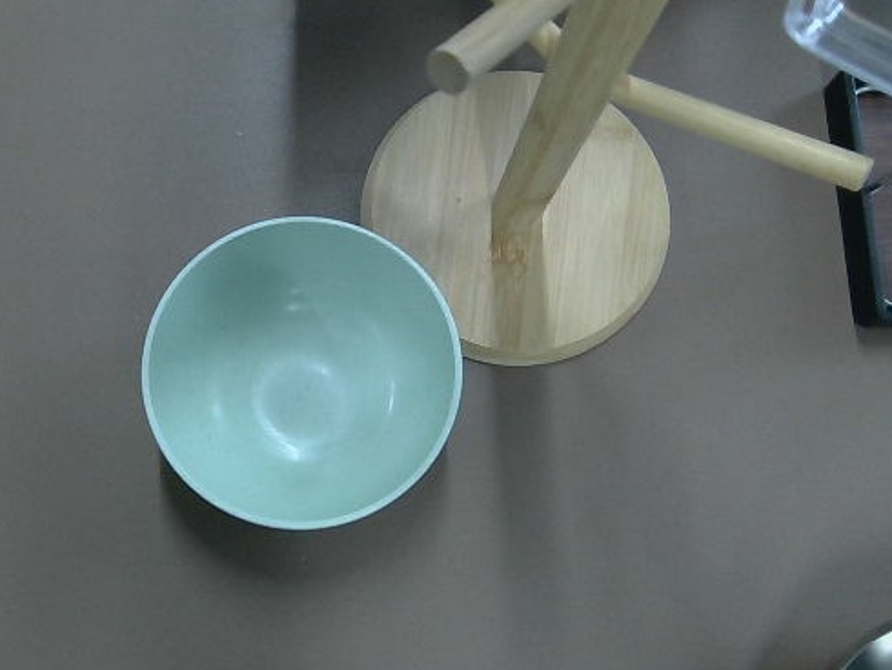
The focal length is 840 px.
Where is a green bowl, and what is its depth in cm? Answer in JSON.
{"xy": [304, 368], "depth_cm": 40.1}
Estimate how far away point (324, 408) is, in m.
0.40
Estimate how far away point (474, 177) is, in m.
0.42
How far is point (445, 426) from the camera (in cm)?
34.5
